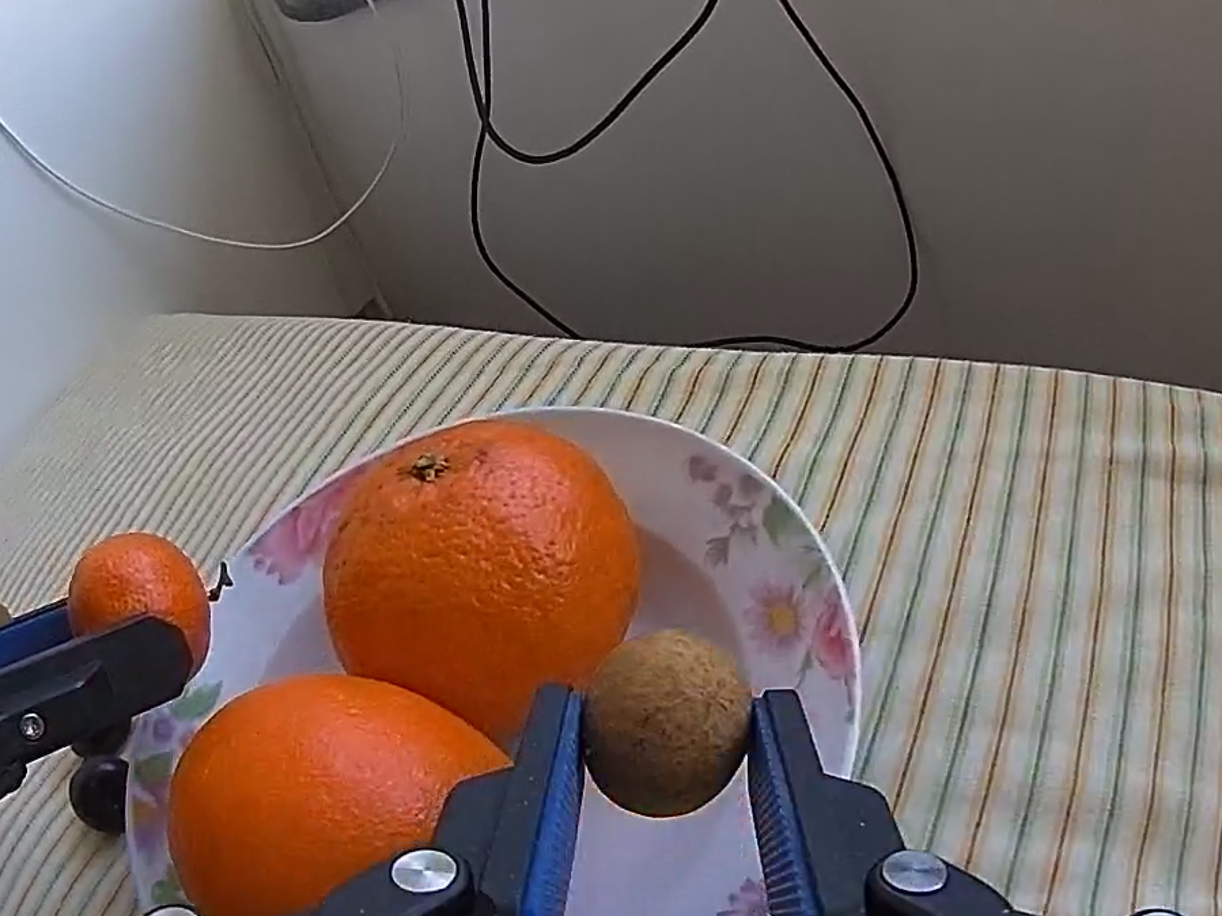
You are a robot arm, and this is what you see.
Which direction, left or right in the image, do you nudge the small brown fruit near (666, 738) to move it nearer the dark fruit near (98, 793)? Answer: left
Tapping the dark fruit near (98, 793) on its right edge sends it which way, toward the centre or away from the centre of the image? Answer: away from the centre
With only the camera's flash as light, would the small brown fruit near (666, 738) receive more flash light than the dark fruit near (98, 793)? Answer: yes
